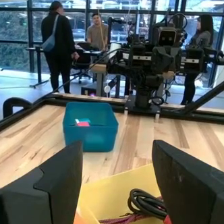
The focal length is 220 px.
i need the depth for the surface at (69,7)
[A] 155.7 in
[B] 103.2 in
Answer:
[A] 155.7 in
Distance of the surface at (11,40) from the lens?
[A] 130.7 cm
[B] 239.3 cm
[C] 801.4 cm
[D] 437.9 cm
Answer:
[D] 437.9 cm
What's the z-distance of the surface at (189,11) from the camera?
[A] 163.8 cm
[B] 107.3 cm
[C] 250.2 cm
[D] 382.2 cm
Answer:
[D] 382.2 cm
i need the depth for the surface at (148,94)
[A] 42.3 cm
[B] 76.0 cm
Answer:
[B] 76.0 cm
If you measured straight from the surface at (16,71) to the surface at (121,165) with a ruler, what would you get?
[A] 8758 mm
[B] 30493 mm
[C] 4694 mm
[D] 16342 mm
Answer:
[C] 4694 mm
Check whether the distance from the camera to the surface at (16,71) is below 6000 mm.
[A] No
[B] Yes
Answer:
[B] Yes
